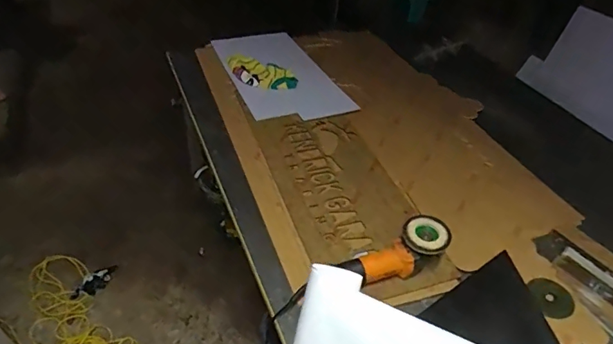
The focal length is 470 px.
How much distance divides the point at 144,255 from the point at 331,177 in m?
1.105

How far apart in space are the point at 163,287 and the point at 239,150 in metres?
0.858

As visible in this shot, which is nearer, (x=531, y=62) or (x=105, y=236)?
(x=105, y=236)

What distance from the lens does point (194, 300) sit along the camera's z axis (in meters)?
1.853

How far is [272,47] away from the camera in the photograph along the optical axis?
5.905 ft

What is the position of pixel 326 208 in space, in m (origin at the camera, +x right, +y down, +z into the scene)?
(0.049, 0.091, 1.185)

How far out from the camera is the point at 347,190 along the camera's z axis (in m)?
1.228

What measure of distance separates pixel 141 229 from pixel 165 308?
432mm

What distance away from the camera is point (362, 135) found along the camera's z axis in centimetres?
138.7

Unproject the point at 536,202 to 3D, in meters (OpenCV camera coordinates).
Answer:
(0.589, 0.079, 1.205)

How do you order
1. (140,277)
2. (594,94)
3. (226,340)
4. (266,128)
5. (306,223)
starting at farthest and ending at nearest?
(594,94), (140,277), (226,340), (266,128), (306,223)

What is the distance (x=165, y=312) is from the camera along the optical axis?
1818mm

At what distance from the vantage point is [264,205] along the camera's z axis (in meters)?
1.209

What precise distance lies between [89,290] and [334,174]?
118.4 cm

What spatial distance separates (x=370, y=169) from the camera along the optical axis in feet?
4.215

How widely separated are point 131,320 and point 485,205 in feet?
4.438

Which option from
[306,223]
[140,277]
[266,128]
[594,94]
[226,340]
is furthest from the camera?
[594,94]

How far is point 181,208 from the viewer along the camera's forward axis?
7.017ft

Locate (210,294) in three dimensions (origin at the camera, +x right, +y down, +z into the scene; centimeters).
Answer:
(-37.8, 48.4, 186.4)

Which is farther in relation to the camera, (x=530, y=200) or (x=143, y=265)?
(x=143, y=265)

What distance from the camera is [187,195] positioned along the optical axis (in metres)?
2.155

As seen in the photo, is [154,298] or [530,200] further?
[154,298]

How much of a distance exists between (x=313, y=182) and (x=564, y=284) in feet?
2.051
